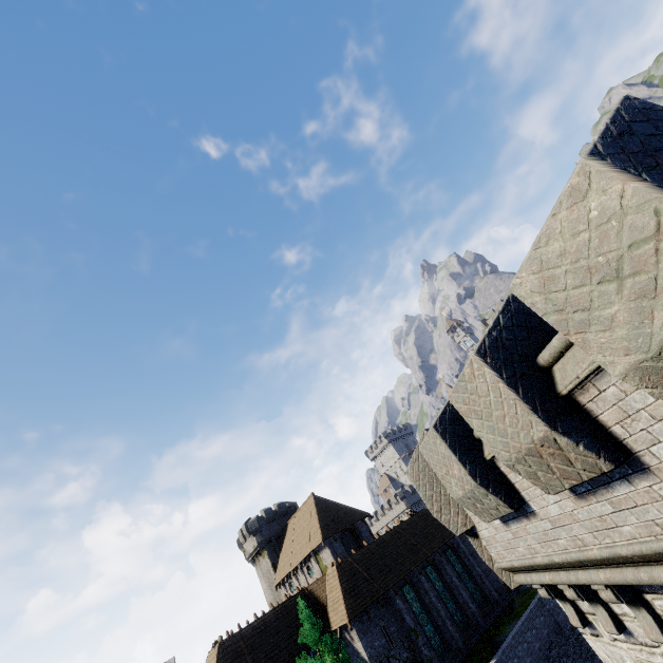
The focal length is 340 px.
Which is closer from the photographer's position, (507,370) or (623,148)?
(623,148)

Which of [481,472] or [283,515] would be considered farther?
[283,515]

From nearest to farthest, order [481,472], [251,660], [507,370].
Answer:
[507,370] → [481,472] → [251,660]

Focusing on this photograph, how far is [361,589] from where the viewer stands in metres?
25.1

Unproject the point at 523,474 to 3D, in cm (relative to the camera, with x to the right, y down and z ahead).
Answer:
(262, 196, 462)

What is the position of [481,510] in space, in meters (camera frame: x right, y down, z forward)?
(2.80, 3.34, 6.30)

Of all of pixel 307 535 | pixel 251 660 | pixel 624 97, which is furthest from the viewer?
pixel 307 535

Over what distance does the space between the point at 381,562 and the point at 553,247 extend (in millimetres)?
31701

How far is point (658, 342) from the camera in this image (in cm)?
241

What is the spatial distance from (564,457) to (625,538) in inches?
54.7

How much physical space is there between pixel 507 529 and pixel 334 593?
82.6 ft

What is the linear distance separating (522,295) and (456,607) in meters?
33.7

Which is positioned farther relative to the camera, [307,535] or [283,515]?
[283,515]

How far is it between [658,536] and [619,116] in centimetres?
423

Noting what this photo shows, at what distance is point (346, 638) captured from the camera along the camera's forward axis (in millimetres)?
23759

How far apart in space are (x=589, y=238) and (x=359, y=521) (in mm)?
42228

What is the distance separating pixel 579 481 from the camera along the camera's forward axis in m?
3.96

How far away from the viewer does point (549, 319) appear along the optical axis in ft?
10.2

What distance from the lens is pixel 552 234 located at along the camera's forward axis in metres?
2.77

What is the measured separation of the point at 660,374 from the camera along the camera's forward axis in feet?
8.34

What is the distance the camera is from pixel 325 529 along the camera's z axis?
36.4 meters

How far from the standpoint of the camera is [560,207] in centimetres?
262

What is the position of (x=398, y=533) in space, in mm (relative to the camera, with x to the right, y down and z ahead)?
(6128, 18441, 30842)
